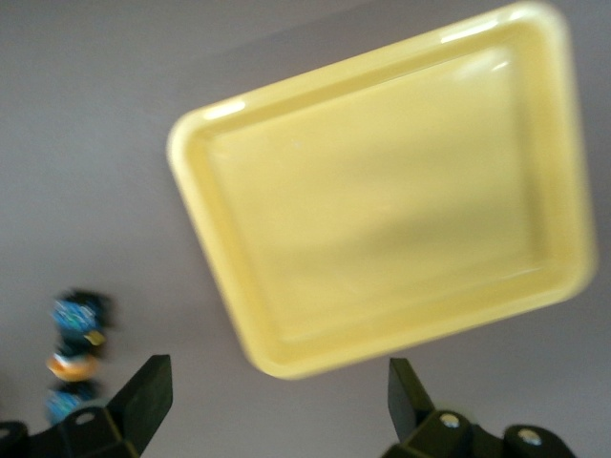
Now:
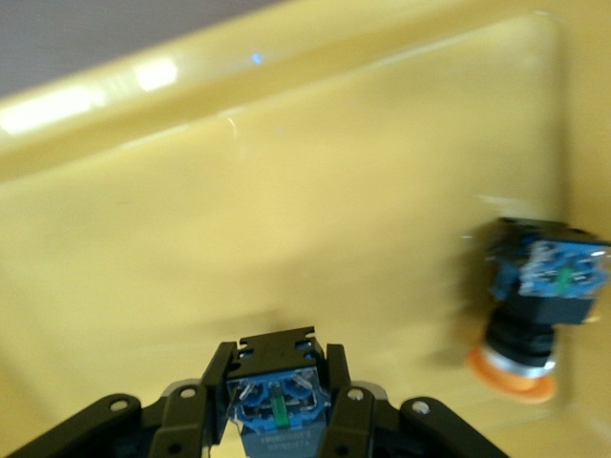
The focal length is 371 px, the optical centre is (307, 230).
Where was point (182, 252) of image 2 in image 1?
[343, 159]
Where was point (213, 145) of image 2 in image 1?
[364, 104]
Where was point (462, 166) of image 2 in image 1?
[481, 112]
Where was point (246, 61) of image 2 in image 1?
[389, 62]
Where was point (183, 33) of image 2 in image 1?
[356, 54]
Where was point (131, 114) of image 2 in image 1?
[333, 87]
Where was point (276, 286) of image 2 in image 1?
[389, 179]
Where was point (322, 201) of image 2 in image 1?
[414, 131]
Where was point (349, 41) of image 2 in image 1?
[429, 53]
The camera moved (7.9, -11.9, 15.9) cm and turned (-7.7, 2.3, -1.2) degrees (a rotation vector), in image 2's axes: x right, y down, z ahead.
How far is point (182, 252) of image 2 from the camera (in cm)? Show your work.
Match in image 1: (343, 159)
Lens distortion: small
Without the rotation = (343, 159) rotated by (7.7, -2.3, 1.2) degrees = (331, 107)
Disparity in x = 331 - 182 = 149 px
Pixels from centre = 331 - 307 = 24 px
Depth = (focal length * move right - pixels from centre * move ahead) / disparity = (371 * 7.9 - 24 * 15.9) / 149 = (2930.9 - 381.6) / 149 = 2549.3 / 149 = 17.1 cm
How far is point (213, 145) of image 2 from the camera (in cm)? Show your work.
Match in image 1: (364, 104)
Lens distortion: small
Without the rotation = (364, 104) rotated by (7.7, -2.3, 1.2) degrees = (355, 47)
Disparity in x = 355 - 213 = 142 px
Pixels from centre = 355 - 307 = 48 px
Depth = (focal length * move right - pixels from centre * move ahead) / disparity = (371 * 7.9 - 48 * 15.9) / 142 = (2930.9 - 763.2) / 142 = 2167.7 / 142 = 15.3 cm
